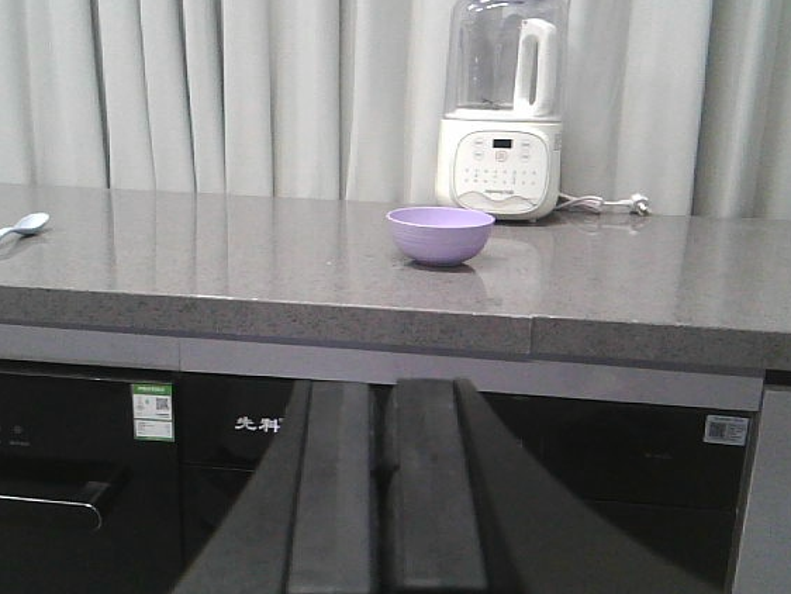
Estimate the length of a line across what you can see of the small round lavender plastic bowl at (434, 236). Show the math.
True span ≈ 11.3 cm
Edge pixels: (393, 236), (487, 236)
Apparent span = 487 − 393 = 94 px
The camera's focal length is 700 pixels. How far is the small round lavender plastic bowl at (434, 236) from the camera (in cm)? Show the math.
Depth = focal length × true span / apparent span = 700 × 11.3 / 94 = 84.1 cm
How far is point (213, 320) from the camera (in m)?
0.72
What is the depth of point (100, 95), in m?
1.39
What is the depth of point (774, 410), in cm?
69.4
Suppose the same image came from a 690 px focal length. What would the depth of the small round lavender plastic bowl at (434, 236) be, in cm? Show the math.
Depth = focal length × true span / apparent span = 690 × 11.3 / 94 = 82.9 cm
